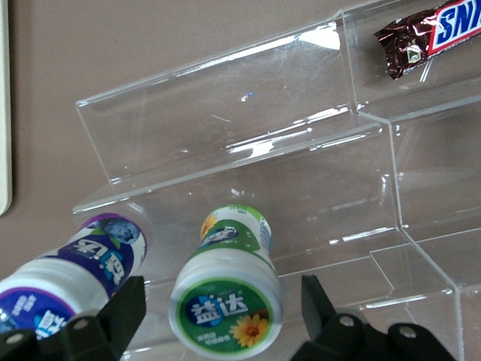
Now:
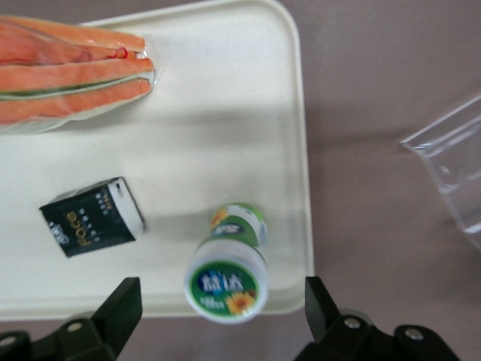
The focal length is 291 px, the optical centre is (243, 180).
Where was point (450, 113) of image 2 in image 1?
[127, 88]
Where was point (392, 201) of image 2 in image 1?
[83, 148]
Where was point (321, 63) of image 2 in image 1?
[33, 12]
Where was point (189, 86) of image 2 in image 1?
out of view
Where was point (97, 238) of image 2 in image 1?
out of view
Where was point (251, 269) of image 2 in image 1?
moved
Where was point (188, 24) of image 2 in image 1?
out of view
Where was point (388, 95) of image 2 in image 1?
[83, 57]
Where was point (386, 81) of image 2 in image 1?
[82, 46]
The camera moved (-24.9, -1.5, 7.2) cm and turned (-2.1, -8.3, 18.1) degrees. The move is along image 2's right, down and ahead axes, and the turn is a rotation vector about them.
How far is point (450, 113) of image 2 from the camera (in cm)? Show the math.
Same point in image 1: (127, 88)
Lens distortion: small
Corrected for the turn = (127, 88) rotated by (2.1, 8.3, -18.1) degrees = (149, 114)
Parallax in x = 149 − 450 = -301 px
Pixels from centre = 149 − 243 = -94 px
Depth = (focal length × move right − pixels from centre × move ahead) ÷ parallax = (291 × (-24.9) − (-94) × 7.2) ÷ (-301) = (-7245.9 − (-676.8)) ÷ (-301) = -6569.1 ÷ (-301) = 21.8 cm
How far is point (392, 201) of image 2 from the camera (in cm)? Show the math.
Same point in image 1: (83, 148)
Lens distortion: small
Corrected for the turn = (83, 148) rotated by (2.1, 8.3, -18.1) degrees = (130, 182)
Parallax in x = 130 − 392 = -262 px
Pixels from centre = 130 − 243 = -113 px
Depth = (focal length × move right − pixels from centre × move ahead) ÷ parallax = (291 × (-24.9) − (-113) × 7.2) ÷ (-262) = (-7245.9 − (-813.6)) ÷ (-262) = -6432.3 ÷ (-262) = 24.6 cm
